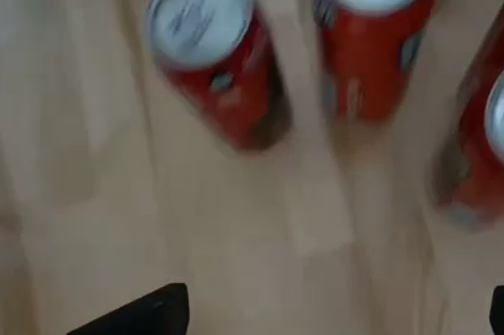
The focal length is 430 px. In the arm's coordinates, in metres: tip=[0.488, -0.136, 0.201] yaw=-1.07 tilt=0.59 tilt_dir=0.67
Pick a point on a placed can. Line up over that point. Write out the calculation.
Placed can: at (209, 35)
Going straight down, the gripper lands at: (353, 324)
Offset right in the image ≈ -0.064 m
Offset up in the image ≈ 0.133 m
Image right, in the arm's axes = (cos(yaw), sin(yaw)) = (cos(-1.07), sin(-1.07)) = (0.480, -0.877)
Image up, in the arm's axes = (-sin(yaw), cos(yaw)) = (0.877, 0.480)
Move = offset right * image right + offset up * image up = -0.064 * (0.480, -0.877) + 0.133 * (0.877, 0.480) = (0.086, 0.120) m
Target = tip + move = (0.488, -0.136) + (0.086, 0.120) = (0.574, -0.016) m
Distance to move = sqrt(0.086^2 + 0.120^2) = 0.148 m
Lined up already (within 0.02 m)? 0.148 >= 0.02, so no
